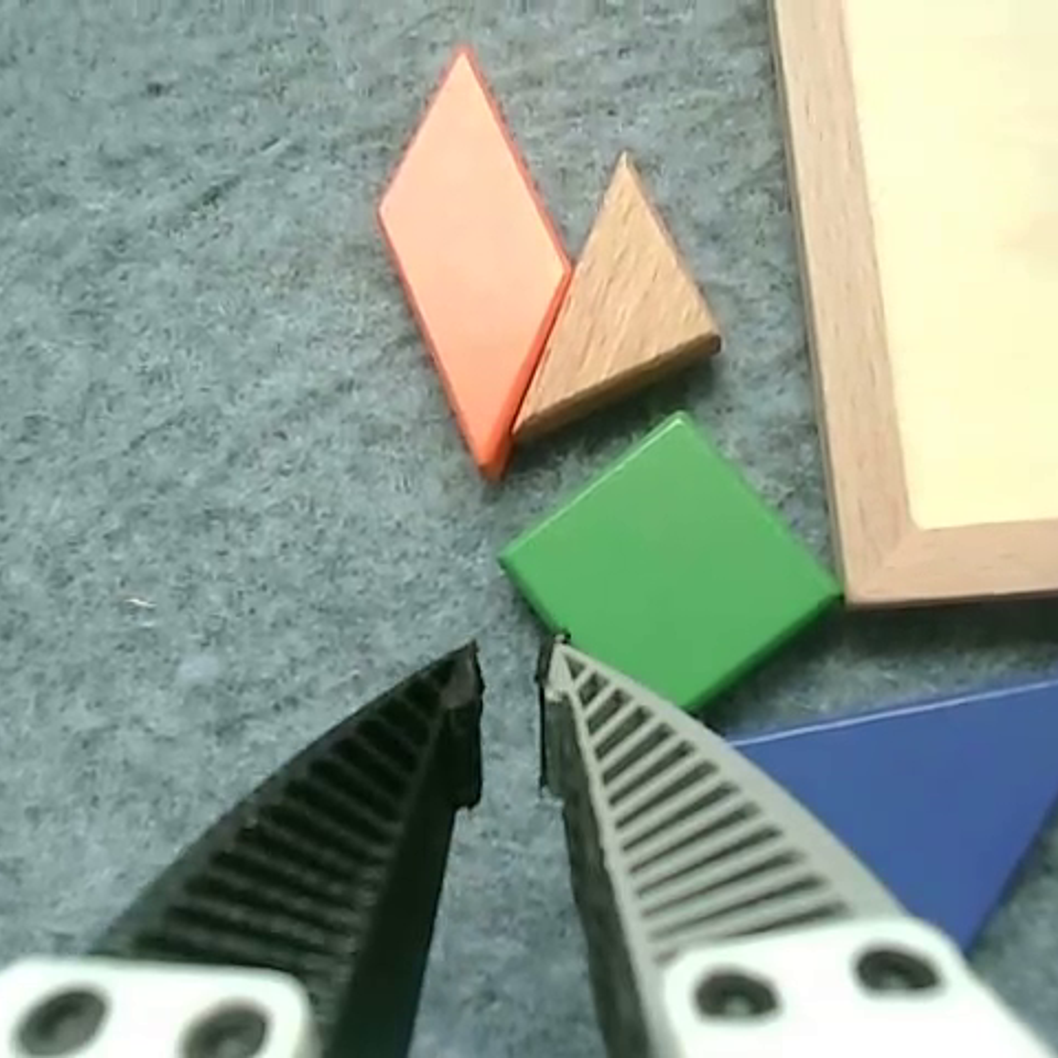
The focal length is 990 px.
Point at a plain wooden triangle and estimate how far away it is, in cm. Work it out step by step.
Location: (635, 320)
Endpoints: (567, 295), (712, 352)
Size in pixels = sqrt((712 - 567)^2 + (352 - 295)^2) = 156 px
Real size ≈ 2.4 cm
Distance = focal length * real size / size in pixels = 990 * 2.4 / 156 = 15.2 cm
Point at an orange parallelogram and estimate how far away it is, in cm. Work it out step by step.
Location: (470, 232)
Endpoints: (405, 293), (554, 232)
Size in pixels = sqrt((554 - 405)^2 + (293 - 232)^2) = 161 px
Real size ≈ 2.5 cm
Distance = focal length * real size / size in pixels = 990 * 2.5 / 161 = 15.4 cm
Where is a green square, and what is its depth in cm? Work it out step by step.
Location: (671, 574)
Endpoints: (594, 482), (745, 671)
Size in pixels = sqrt((745 - 594)^2 + (671 - 482)^2) = 242 px
Real size ≈ 3.4 cm
Distance = focal length * real size / size in pixels = 990 * 3.4 / 242 = 13.9 cm
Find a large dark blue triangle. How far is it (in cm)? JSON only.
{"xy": [940, 787], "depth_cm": 12.8}
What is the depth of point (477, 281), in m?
0.15
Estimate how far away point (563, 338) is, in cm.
15.1
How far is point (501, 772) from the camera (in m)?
0.15
